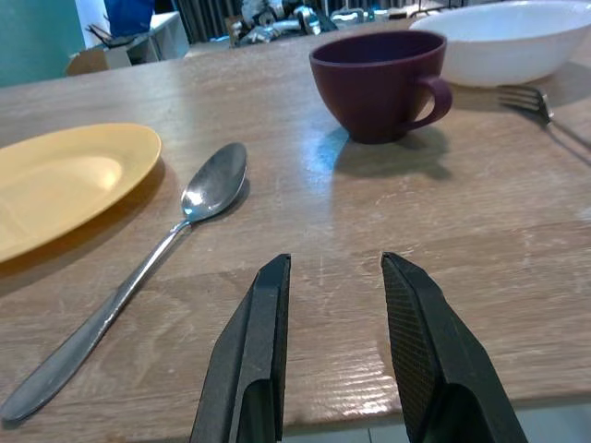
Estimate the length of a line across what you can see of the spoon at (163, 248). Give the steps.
Physical span: about 19.5 cm
Edges: (18, 423), (246, 151)
Apparent span = sqrt((246 - 18)^2 + (423 - 151)^2) = 355 px
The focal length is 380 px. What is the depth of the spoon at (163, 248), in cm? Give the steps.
Distance = focal length * physical span / apparent span = 380 * 19.5 / 355 = 20.9 cm
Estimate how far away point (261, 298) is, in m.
0.080
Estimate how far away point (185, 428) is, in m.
0.130
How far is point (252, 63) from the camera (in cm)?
54.6
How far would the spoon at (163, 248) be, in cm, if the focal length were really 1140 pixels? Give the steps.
Distance = focal length * physical span / apparent span = 1140 * 19.5 / 355 = 62.6 cm
